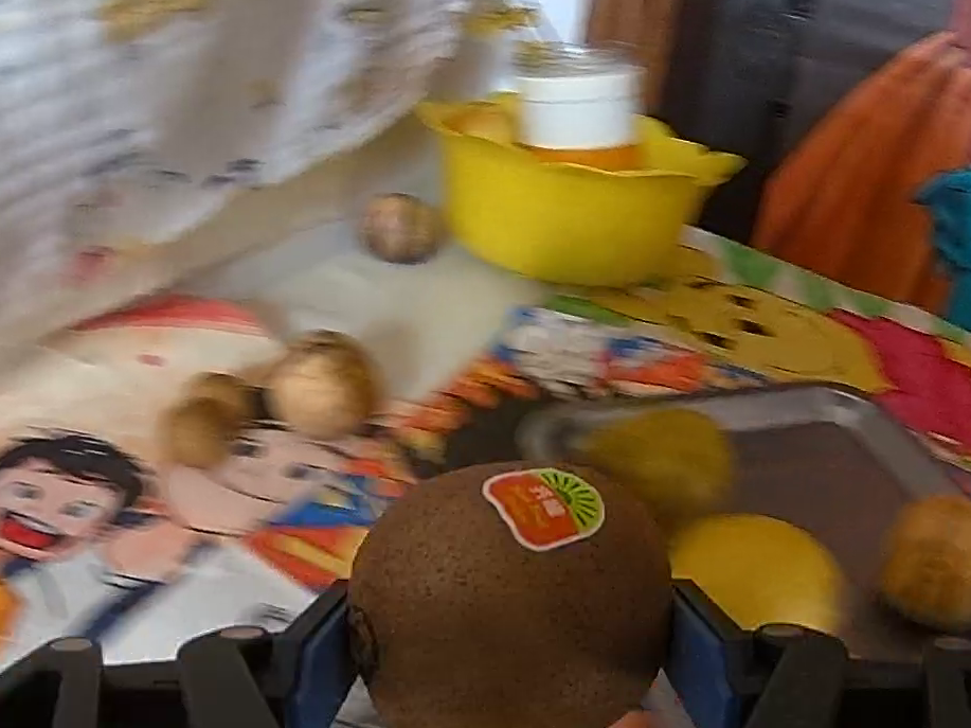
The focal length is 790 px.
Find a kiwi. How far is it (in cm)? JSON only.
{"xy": [490, 649], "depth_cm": 12.1}
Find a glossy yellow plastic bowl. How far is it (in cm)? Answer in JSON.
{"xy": [555, 223], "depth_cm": 48.0}
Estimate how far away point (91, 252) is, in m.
0.296
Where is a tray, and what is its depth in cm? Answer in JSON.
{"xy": [825, 462], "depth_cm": 37.0}
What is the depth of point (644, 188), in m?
0.455
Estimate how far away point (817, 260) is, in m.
0.837
